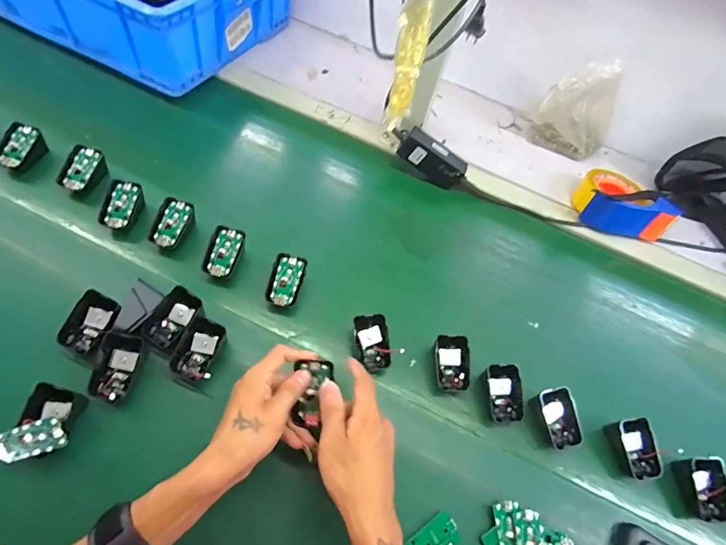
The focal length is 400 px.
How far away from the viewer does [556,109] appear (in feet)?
2.405

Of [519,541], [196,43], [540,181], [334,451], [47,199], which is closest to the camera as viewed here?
[334,451]

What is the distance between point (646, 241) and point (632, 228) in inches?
1.64

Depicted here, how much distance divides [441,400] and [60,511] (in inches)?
17.48

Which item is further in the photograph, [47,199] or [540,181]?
[540,181]

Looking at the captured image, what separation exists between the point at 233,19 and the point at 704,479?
1023 mm

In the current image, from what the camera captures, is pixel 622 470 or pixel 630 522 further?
pixel 622 470

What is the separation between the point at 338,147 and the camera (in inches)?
28.36

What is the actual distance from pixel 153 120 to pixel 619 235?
85.3 centimetres

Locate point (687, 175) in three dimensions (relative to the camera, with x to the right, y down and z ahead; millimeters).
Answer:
(627, -188, 772)

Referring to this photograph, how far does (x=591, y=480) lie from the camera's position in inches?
19.52

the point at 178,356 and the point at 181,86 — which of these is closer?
the point at 178,356

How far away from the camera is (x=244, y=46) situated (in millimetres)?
820

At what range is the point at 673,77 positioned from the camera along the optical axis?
0.848 meters

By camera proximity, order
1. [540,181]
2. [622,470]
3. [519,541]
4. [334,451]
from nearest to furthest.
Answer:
[334,451], [519,541], [622,470], [540,181]

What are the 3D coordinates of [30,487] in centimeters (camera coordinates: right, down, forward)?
(-34.9, 22.5, 41.8)

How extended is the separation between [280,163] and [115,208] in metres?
0.254

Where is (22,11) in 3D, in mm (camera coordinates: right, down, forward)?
(-617, -472, 723)

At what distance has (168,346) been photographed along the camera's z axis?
0.460 meters

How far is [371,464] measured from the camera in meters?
0.357

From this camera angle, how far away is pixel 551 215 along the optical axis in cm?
72.8

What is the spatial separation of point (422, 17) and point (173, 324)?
1.367ft

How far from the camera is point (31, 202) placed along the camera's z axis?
1.860 ft
